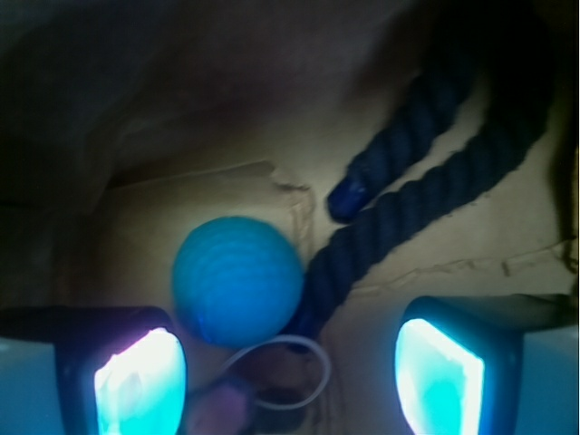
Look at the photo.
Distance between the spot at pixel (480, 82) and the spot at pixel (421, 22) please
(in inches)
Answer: 1.3
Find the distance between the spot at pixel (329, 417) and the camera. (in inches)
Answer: 4.4
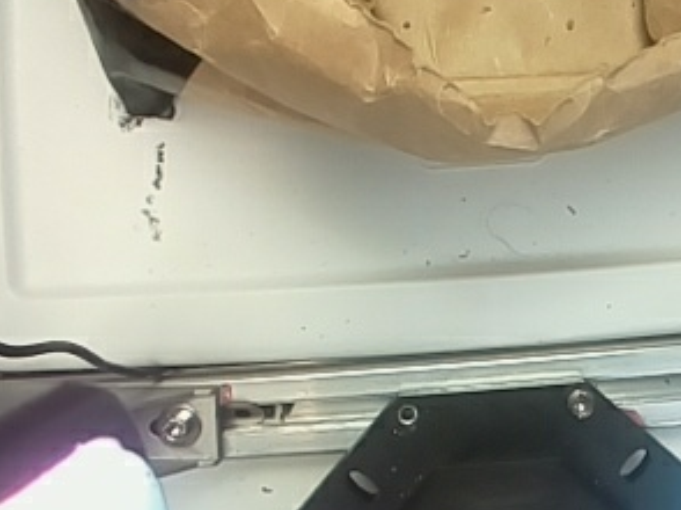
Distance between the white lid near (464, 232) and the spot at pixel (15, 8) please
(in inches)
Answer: 7.5
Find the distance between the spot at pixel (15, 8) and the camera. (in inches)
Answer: 11.4
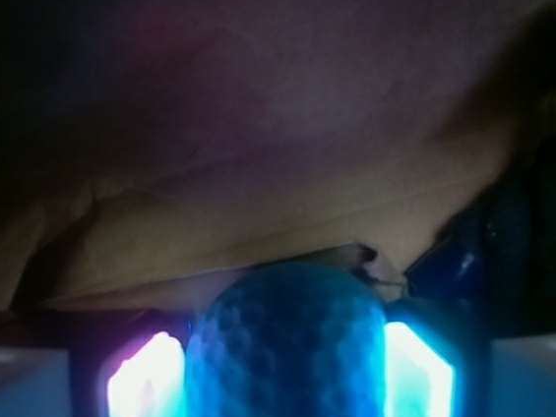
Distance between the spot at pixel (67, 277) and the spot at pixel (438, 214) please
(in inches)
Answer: 3.3
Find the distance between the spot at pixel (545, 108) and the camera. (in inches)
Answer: 2.8
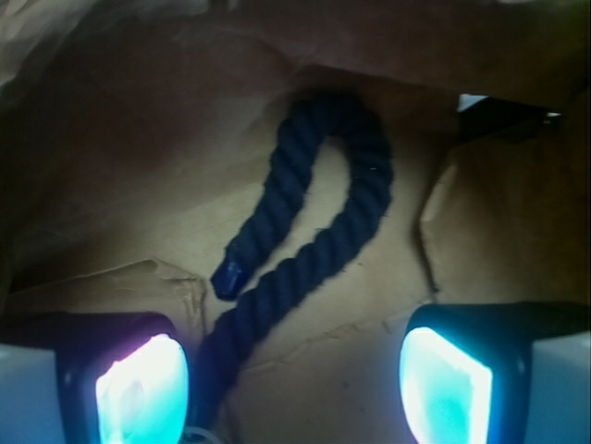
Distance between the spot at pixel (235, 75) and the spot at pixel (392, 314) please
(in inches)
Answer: 4.5
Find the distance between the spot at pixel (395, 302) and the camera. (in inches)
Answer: 5.2
